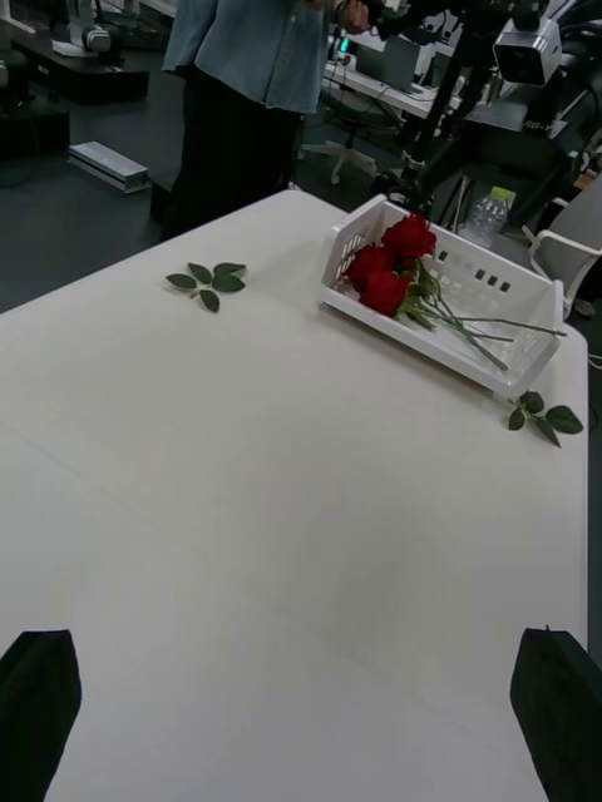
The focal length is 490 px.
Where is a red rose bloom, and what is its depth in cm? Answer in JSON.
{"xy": [385, 293], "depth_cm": 78.0}
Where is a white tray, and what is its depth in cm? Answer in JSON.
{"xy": [469, 280], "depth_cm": 89.9}
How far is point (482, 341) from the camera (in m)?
0.84
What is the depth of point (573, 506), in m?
0.62
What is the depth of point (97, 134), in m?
2.88
